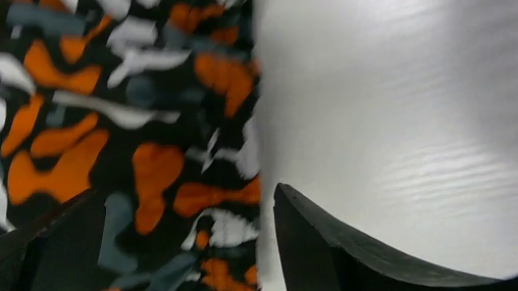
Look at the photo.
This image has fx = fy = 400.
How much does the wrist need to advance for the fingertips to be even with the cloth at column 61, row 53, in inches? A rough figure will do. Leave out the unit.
3

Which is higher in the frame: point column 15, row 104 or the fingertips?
point column 15, row 104

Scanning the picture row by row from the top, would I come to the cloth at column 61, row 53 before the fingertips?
yes

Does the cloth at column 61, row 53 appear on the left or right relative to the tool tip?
left

